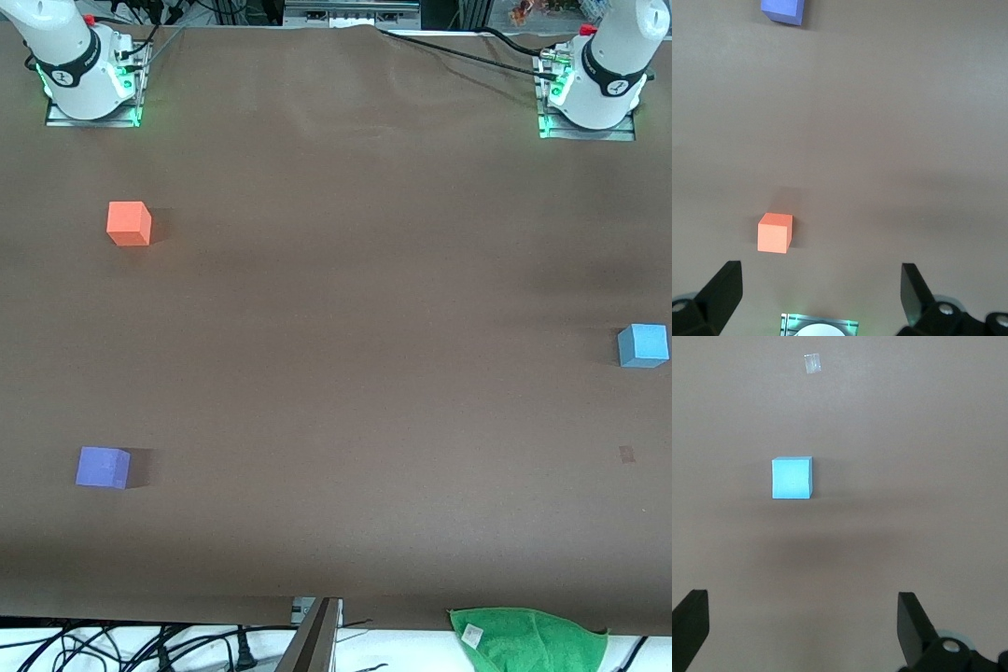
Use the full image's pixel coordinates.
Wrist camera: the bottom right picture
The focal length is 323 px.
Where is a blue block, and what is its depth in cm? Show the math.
Pixel: (793, 479)
Edge pixels: (792, 457), (792, 498)
Size in the image = 498 - 457 = 41 px
True size ≈ 6.5 cm
Distance from the camera = focal length × true size / size in the image = 323 × 6.5 / 41 = 51.2 cm
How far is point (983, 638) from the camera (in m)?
0.594
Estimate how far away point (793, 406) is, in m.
0.539
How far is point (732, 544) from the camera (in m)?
0.586
